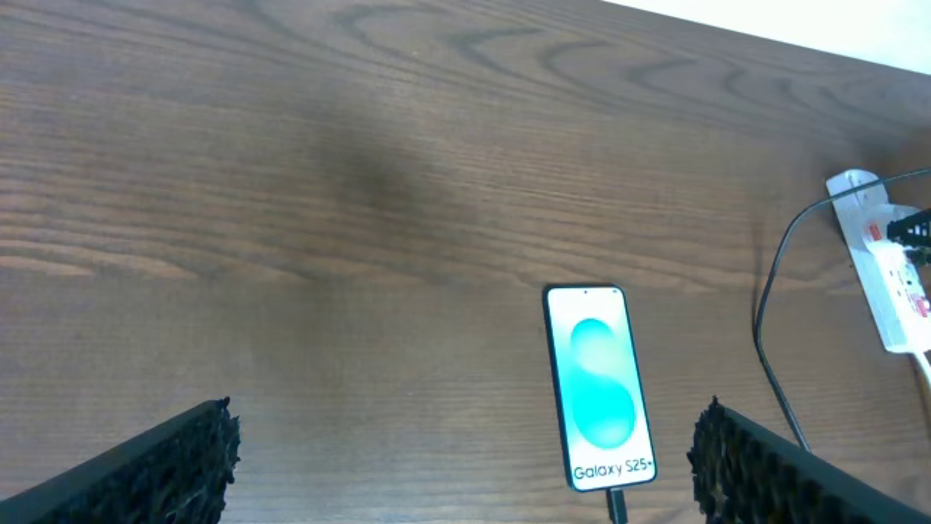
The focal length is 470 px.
Camera distance of the white adapter at x=896, y=299?

0.487 metres

If you measured the phone at x=608, y=456 with a tape, what would you get along its longest side?

0.156 metres

